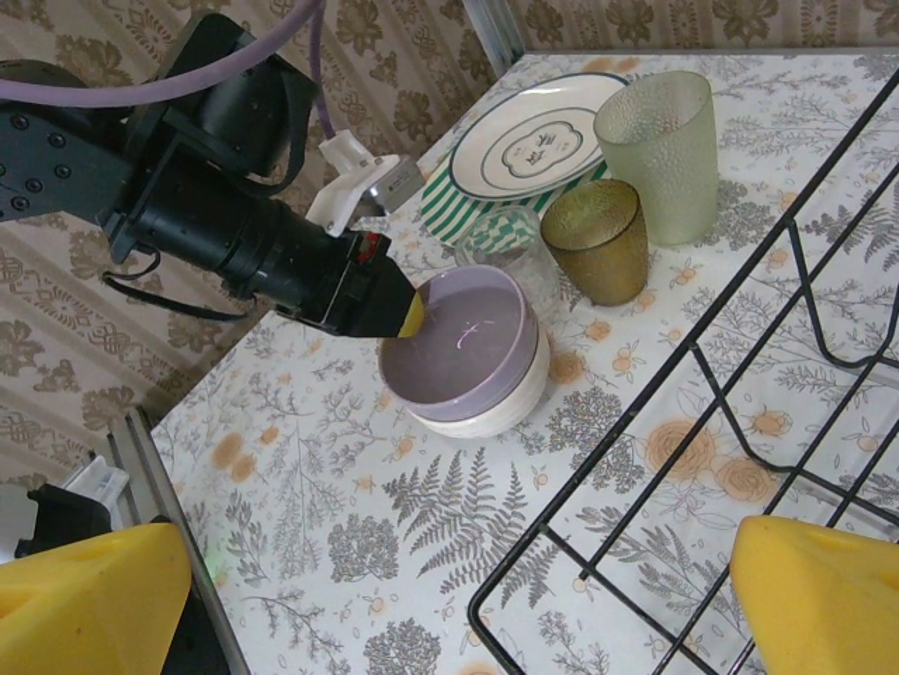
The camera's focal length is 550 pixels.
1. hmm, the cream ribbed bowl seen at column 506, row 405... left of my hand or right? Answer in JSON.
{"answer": "right"}
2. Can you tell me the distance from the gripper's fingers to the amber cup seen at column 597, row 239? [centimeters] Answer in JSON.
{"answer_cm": 31.5}
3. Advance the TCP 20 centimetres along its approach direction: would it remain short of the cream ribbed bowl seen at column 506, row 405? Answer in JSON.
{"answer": true}
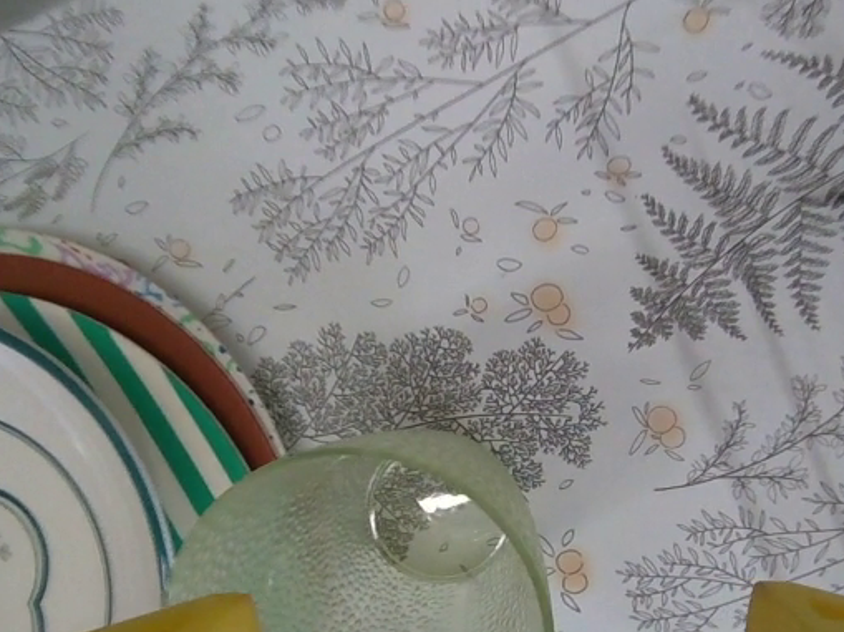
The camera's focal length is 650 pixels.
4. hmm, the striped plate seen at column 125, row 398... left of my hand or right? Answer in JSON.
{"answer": "left"}
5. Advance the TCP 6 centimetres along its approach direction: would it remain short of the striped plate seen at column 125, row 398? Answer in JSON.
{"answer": true}
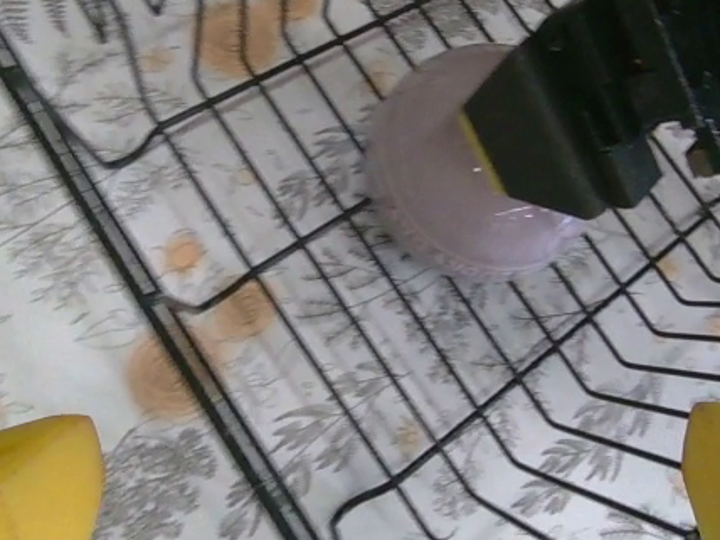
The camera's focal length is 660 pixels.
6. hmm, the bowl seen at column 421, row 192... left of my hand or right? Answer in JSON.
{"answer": "right"}
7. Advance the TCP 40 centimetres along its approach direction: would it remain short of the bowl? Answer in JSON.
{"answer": false}
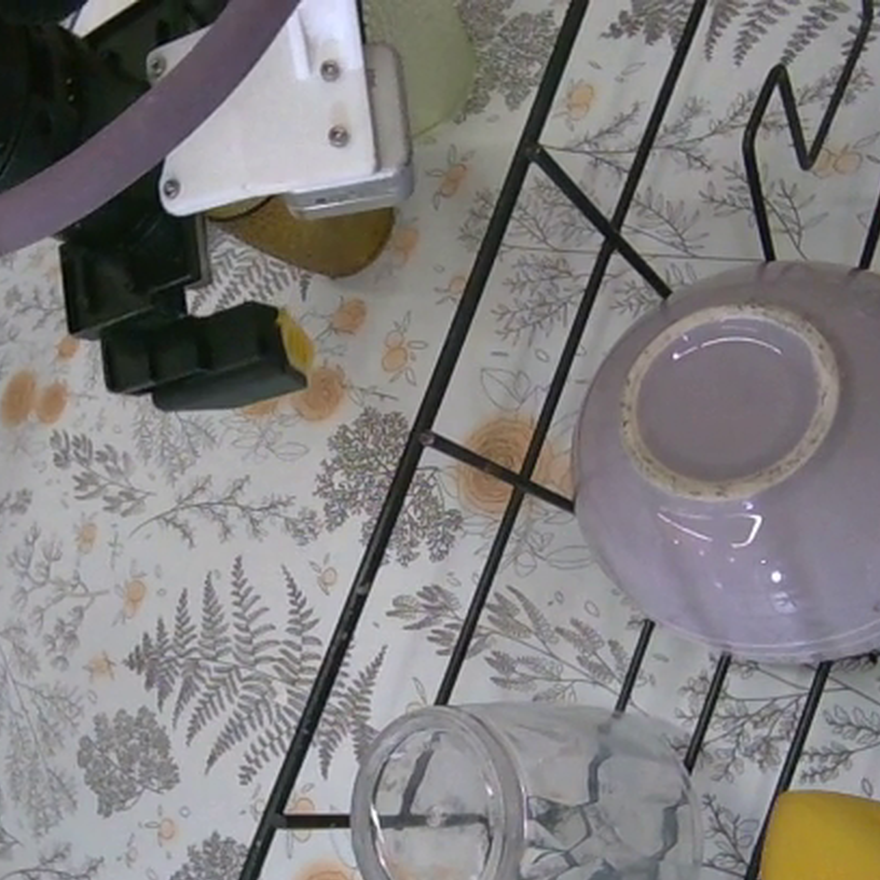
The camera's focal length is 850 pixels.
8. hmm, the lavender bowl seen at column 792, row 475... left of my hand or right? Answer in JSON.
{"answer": "right"}
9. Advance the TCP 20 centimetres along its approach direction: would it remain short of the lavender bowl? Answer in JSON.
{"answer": false}
